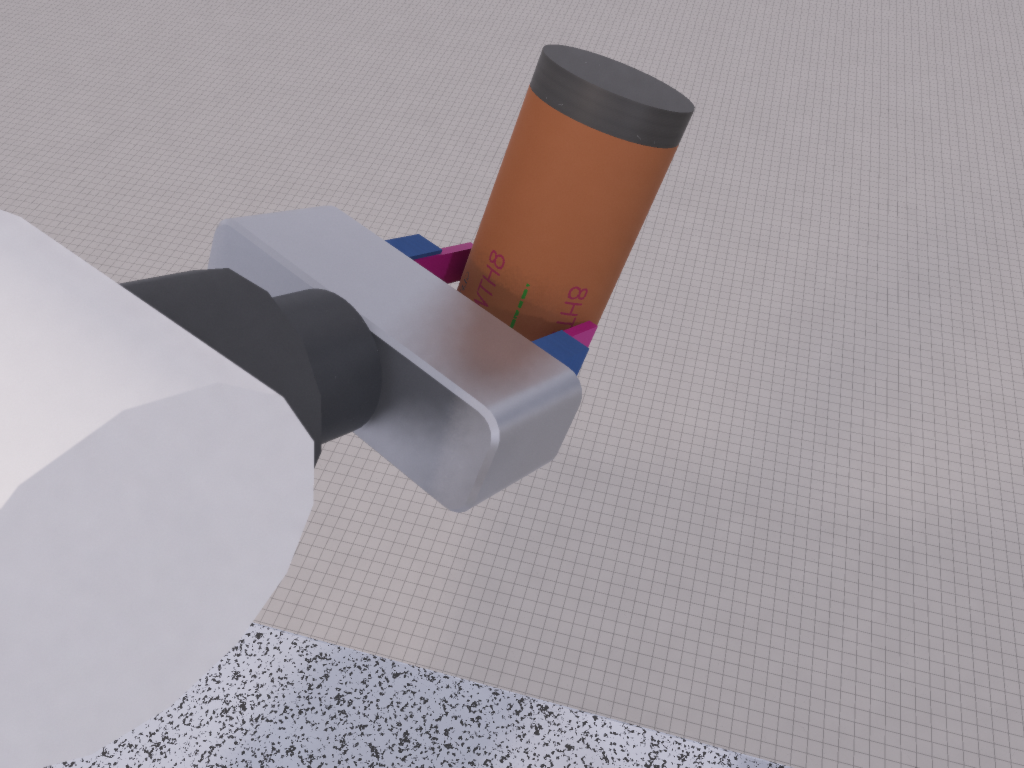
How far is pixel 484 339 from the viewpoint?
331 millimetres

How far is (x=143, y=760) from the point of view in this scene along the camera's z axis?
0.557 meters

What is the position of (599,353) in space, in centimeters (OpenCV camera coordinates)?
(19.2, -6.7, 202.2)

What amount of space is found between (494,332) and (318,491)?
4.911 ft

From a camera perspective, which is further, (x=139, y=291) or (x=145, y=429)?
(x=139, y=291)

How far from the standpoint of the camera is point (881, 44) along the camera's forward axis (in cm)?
294.5

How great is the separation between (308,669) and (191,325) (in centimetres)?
40.4

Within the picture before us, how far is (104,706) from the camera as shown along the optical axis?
0.735ft

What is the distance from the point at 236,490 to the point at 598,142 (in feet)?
0.667

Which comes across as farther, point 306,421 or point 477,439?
point 477,439

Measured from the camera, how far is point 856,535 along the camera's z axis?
67.37 inches

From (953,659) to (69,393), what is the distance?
1.659m

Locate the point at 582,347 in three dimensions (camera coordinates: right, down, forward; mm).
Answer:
(29, -15, 378)

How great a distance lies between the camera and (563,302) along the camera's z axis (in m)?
0.393

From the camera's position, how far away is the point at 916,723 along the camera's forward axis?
1.475 m

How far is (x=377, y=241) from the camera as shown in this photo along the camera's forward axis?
1.208ft

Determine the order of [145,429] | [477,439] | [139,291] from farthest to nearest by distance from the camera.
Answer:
[477,439] → [139,291] → [145,429]

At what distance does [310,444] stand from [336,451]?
64.09 inches

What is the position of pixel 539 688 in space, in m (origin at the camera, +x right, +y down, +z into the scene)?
(0.045, 0.498, 1.511)

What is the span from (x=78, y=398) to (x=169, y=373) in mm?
20

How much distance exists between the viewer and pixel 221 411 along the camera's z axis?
207mm

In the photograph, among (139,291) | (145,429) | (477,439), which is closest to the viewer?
(145,429)

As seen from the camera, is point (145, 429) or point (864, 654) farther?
point (864, 654)
